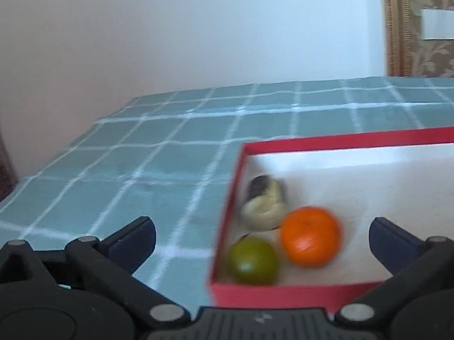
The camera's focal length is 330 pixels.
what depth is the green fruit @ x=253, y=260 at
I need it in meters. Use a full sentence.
The depth of the green fruit @ x=253, y=260 is 0.190 meters.
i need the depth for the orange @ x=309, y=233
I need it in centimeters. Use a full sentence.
From the lens, the orange @ x=309, y=233 is about 20.1 centimeters away.
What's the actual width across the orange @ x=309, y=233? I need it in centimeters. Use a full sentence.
Edge to edge, the orange @ x=309, y=233 spans 4.1 centimeters.
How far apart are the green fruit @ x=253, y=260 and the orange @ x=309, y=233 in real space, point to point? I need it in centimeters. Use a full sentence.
Measured in 3D, the distance from the green fruit @ x=253, y=260 to the orange @ x=309, y=233 is 4.0 centimeters.
